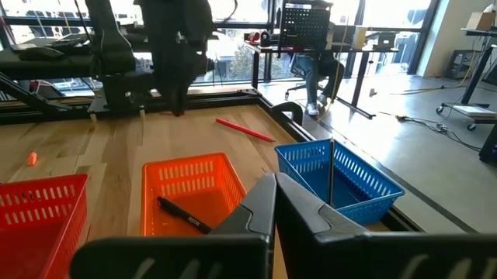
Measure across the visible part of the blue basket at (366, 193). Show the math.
Physical size ≈ 16.1 cm
Edge pixels: (291, 144), (387, 210)
Apparent size = √((387 - 291)² + (210 - 144)²) = 116 px
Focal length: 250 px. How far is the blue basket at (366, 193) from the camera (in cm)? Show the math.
Depth = focal length × physical size / apparent size = 250 × 16.1 / 116 = 34.7 cm
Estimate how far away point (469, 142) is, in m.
2.458
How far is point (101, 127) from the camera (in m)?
0.556
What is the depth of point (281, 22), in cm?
217.0
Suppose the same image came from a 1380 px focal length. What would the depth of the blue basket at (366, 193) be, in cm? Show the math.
Depth = focal length × physical size / apparent size = 1380 × 16.1 / 116 = 191.5 cm
